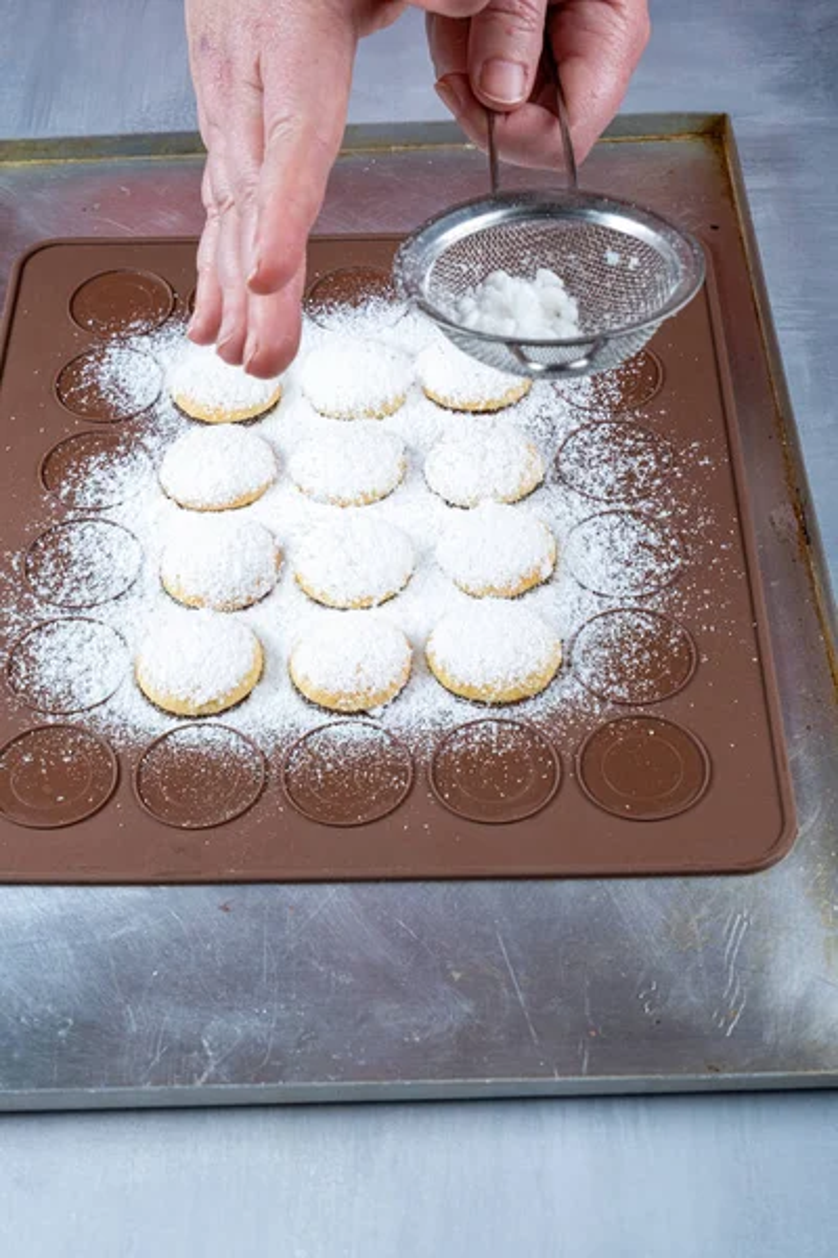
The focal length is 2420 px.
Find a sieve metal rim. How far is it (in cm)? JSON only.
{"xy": [547, 208], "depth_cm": 74.5}
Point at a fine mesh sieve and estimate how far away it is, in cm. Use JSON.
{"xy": [568, 246], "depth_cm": 76.3}
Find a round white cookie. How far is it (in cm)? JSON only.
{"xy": [493, 653], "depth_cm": 75.2}
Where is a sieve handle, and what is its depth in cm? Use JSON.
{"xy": [562, 128], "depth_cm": 73.5}
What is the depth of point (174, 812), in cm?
73.2
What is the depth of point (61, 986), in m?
0.71
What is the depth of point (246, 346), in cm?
67.4
